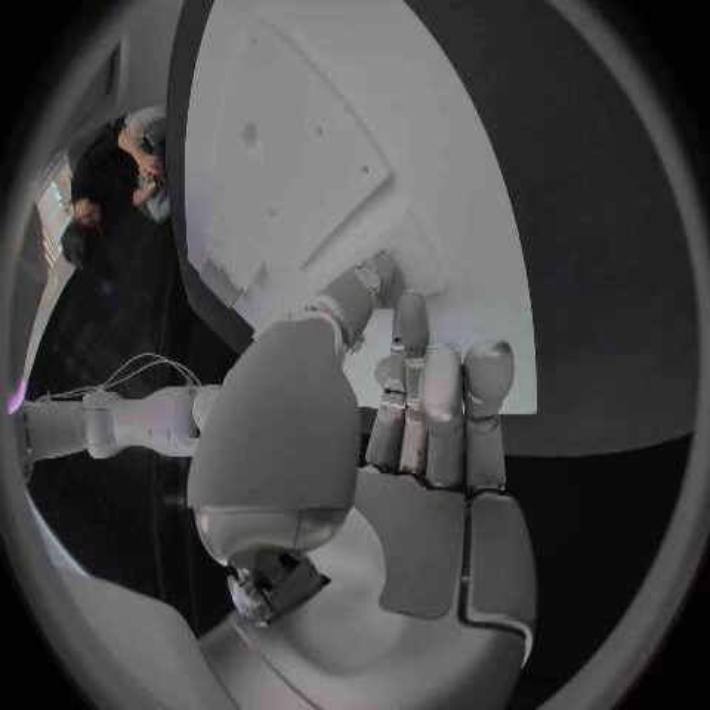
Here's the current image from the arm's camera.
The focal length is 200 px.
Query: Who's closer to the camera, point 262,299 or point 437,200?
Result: point 437,200
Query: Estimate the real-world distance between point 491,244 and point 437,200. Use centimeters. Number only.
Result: 3.6
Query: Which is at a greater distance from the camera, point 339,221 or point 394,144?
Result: point 339,221
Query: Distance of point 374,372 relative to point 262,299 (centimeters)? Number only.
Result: 16.0
